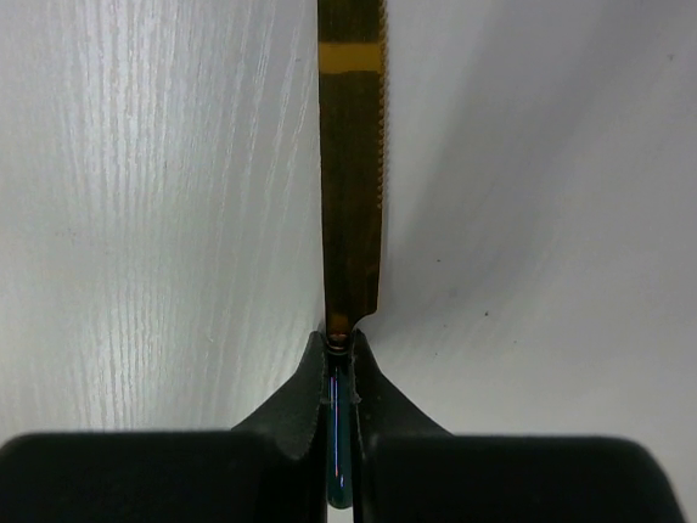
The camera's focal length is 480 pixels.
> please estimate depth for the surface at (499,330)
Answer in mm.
Approximately 151 mm
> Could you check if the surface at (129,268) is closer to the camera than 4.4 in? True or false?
False
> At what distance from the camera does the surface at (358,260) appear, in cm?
Approximately 13.5 cm
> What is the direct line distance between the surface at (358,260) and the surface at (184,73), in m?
Approximately 0.065 m
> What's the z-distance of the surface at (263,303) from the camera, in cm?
Approximately 14.8 cm
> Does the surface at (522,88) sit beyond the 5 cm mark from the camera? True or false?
True
